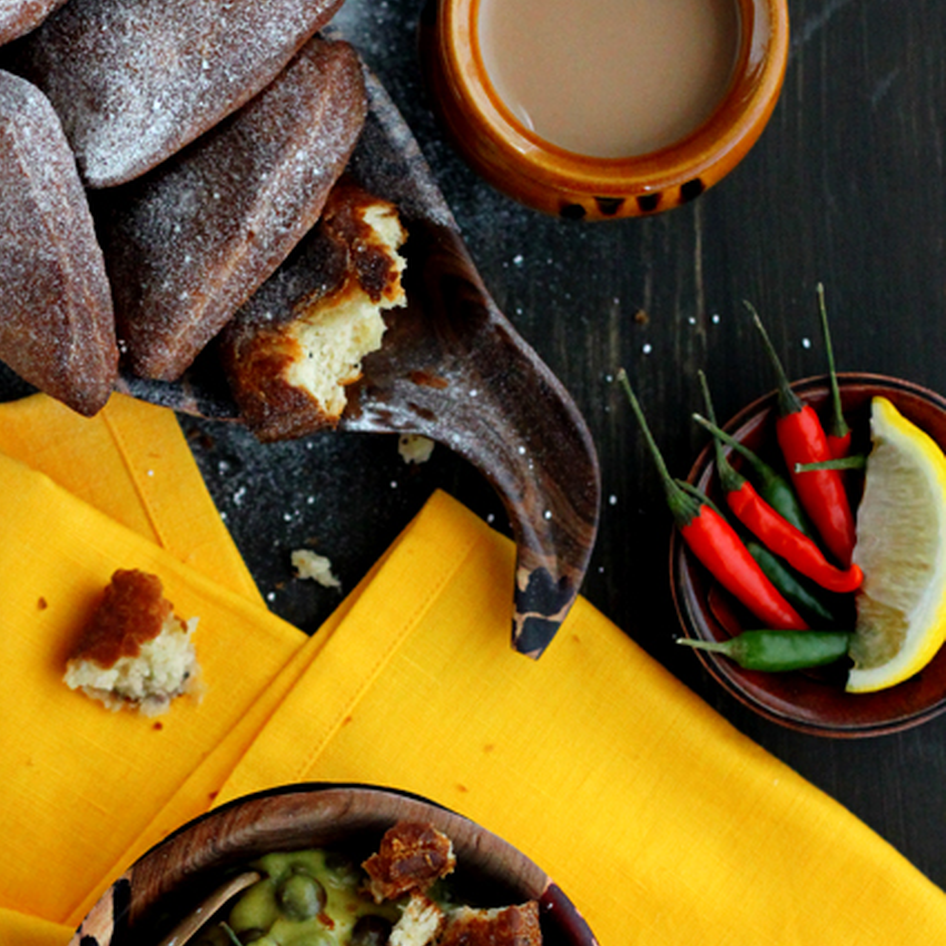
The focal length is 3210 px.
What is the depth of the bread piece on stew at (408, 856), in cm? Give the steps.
Edges: (369, 890), (447, 836)
True size ≈ 2.3 cm
Size in pixels = √((447 − 369)² + (890 − 836)²) = 95 px
Depth = focal length × true size / size in pixels = 3210 × 2.3 / 95 = 77.7 cm
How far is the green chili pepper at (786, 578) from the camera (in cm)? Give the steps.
Edges: (754, 538), (833, 629)
True size ≈ 3.3 cm
Size in pixels = √((833 − 754)² + (629 − 538)²) = 121 px
Depth = focal length × true size / size in pixels = 3210 × 3.3 / 121 = 87.5 cm
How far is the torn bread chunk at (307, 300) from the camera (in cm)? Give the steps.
Edges: (401, 222), (244, 422)
True size ≈ 6.7 cm
Size in pixels = √((401 − 244)² + (422 − 222)²) = 254 px
Depth = focal length × true size / size in pixels = 3210 × 6.7 / 254 = 84.7 cm
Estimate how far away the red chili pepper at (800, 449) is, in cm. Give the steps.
Edges: (759, 316), (843, 567)
True size ≈ 7.2 cm
Size in pixels = √((843 − 759)² + (567 − 316)²) = 265 px
Depth = focal length × true size / size in pixels = 3210 × 7.2 / 265 = 87.2 cm
